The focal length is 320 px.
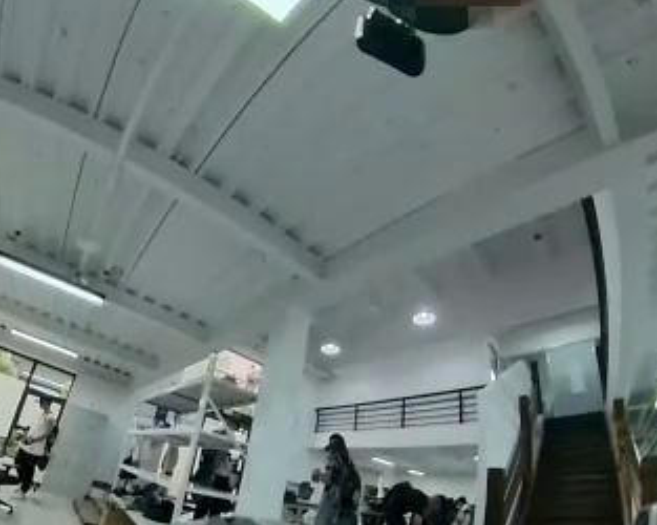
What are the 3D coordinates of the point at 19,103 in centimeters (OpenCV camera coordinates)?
(-154.6, -103.6, 124.0)

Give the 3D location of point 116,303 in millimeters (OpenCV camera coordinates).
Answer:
(-2177, 318, 2816)

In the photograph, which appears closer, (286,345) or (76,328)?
(286,345)

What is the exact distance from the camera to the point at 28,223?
211.1cm

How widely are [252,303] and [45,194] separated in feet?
6.88

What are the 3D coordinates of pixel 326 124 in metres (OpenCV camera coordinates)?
(0.010, -0.734, 1.761)

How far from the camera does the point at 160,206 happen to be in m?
2.17

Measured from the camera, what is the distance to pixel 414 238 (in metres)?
2.07

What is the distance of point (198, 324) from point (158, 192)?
6.191 feet

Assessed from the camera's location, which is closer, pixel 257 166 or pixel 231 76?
pixel 231 76

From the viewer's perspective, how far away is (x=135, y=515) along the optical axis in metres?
1.71

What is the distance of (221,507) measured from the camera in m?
2.82

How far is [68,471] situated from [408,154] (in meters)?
5.84

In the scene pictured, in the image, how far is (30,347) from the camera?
3.38 metres

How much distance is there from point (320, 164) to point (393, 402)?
6.87 meters

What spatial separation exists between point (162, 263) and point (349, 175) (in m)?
1.78

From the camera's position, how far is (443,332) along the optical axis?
7.63 meters

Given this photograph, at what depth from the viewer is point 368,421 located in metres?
7.35

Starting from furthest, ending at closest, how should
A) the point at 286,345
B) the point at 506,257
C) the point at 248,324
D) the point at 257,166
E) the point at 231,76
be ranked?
1. the point at 506,257
2. the point at 248,324
3. the point at 286,345
4. the point at 257,166
5. the point at 231,76

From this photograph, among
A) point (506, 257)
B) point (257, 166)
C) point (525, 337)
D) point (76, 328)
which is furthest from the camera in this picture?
point (525, 337)

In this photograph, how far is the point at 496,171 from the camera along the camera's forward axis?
1885 millimetres

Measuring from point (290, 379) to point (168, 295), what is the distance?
5.561 ft
